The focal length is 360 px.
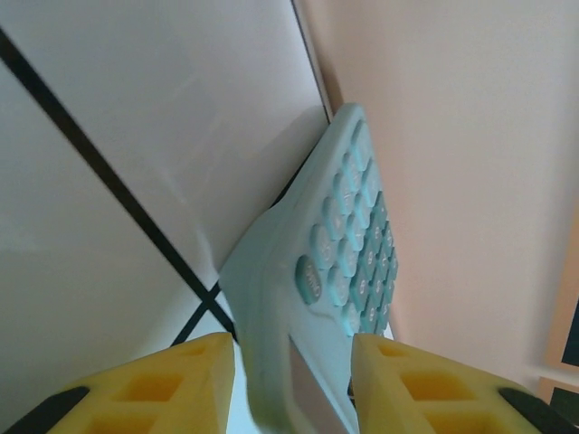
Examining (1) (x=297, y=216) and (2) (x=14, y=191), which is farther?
(1) (x=297, y=216)

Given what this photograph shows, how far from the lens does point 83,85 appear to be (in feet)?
0.249

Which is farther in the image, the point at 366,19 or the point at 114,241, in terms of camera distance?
the point at 366,19

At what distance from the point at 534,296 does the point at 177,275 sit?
0.234m

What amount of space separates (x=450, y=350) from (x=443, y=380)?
28.9 cm

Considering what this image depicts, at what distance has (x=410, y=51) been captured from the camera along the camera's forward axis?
0.157m

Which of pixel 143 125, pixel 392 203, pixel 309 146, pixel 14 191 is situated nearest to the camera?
pixel 14 191

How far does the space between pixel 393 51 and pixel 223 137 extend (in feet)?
0.318

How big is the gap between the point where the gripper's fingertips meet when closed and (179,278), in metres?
0.038

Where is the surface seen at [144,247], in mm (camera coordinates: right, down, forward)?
(-37, 7, 92)

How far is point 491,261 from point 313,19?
0.584 ft

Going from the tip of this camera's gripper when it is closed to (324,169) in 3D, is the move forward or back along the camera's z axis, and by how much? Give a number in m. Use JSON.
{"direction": "forward", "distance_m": 0.037}

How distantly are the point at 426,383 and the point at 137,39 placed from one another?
3.96 inches

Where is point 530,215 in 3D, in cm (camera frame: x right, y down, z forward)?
(13.0, -0.2, 19.0)

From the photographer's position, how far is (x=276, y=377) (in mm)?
91

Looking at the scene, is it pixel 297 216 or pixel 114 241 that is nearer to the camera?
pixel 114 241

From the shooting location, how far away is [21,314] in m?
0.071

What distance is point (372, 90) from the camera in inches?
6.96

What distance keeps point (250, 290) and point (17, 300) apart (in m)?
0.054

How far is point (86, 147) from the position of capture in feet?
0.255

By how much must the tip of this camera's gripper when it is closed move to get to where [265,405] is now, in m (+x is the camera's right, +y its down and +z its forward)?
(-0.007, 0.013, -0.004)

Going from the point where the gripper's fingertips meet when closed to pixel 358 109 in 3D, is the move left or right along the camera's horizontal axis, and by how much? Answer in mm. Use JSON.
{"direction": "right", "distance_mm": 31}

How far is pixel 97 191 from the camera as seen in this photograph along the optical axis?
0.265 ft

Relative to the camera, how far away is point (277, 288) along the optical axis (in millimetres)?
100

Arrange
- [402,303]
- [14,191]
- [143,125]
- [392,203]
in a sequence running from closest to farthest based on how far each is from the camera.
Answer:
1. [14,191]
2. [143,125]
3. [392,203]
4. [402,303]

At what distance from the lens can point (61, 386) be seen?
0.078 m

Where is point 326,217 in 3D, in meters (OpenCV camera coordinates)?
(0.013, -0.001, 0.124)
